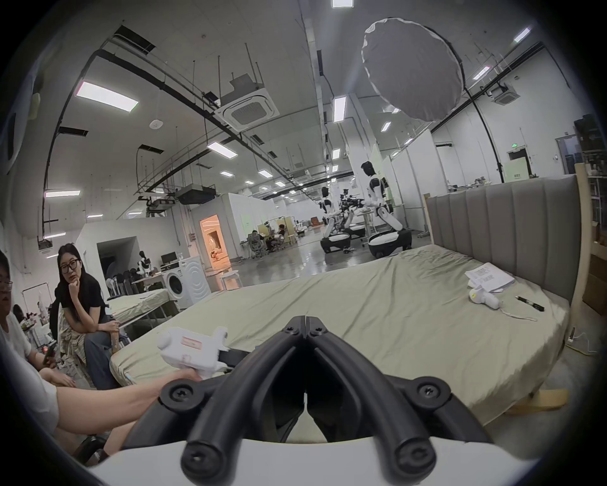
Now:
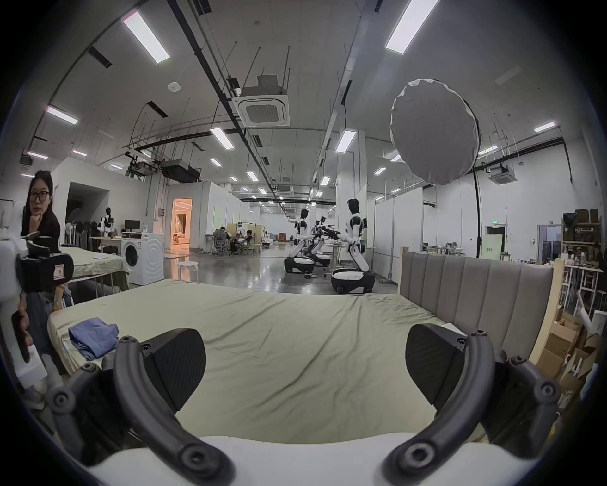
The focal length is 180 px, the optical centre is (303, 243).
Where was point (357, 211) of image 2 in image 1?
[373, 173]
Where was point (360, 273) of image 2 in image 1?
[396, 233]
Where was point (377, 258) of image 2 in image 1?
[410, 214]
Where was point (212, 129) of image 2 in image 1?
[210, 145]
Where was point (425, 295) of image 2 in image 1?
[457, 239]
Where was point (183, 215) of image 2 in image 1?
[214, 232]
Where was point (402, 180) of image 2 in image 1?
[411, 128]
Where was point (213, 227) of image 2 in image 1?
[245, 233]
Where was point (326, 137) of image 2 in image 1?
[320, 111]
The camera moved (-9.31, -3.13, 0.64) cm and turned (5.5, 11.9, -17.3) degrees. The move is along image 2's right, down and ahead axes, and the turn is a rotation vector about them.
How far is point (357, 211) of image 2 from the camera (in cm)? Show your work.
Match in image 1: (373, 173)
Lens distortion: too large to triangulate
Depth by eye ≈ 291.2 cm
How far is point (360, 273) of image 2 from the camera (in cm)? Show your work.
Match in image 1: (396, 233)
Lens distortion: too large to triangulate
Depth by eye ≈ 280.1 cm
